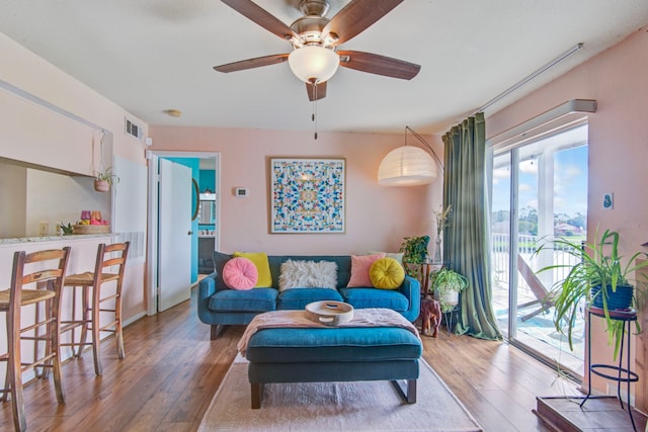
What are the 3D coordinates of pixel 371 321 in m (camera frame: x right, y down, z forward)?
(0.33, 0.73, 2.20)

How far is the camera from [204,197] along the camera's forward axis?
7.27 meters

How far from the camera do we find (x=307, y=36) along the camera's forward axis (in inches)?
69.0

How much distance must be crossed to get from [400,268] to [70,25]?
11.0ft

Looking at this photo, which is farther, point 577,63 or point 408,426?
point 577,63

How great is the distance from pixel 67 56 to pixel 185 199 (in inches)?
98.6

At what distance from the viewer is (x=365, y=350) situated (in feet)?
6.50

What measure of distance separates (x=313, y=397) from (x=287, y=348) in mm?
460

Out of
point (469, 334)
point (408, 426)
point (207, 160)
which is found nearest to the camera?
point (408, 426)

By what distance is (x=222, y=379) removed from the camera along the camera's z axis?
93.5 inches

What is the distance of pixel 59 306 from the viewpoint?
210 cm

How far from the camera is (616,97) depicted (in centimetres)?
210

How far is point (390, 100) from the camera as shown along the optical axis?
3.18 m

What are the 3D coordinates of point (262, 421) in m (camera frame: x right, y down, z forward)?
(-0.36, 1.21, 1.86)

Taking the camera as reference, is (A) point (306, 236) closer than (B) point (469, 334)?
No

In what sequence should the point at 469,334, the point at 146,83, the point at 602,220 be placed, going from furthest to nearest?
the point at 469,334
the point at 146,83
the point at 602,220

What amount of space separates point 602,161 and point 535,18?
108 cm

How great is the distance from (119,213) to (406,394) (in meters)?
3.28

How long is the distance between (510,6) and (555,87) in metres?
1.21

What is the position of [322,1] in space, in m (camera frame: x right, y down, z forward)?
(-0.01, -1.15, 1.70)

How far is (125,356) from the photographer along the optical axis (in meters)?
2.75

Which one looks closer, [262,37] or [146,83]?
[262,37]

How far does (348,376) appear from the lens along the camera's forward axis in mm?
1991
